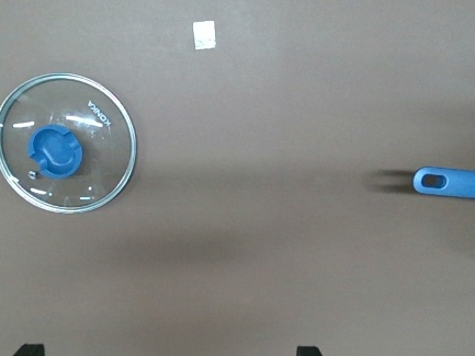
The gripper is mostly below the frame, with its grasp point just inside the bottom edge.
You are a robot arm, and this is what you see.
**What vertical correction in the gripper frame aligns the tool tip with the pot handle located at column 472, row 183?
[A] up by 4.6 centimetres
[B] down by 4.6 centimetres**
A

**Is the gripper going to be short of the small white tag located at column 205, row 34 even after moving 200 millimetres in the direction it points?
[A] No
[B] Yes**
B

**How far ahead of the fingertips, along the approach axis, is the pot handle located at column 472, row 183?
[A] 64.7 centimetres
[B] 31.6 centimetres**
B

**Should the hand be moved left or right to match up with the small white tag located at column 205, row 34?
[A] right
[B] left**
A

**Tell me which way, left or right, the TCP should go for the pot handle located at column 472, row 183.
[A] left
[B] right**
B

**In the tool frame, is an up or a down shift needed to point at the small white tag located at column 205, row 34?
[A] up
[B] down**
A

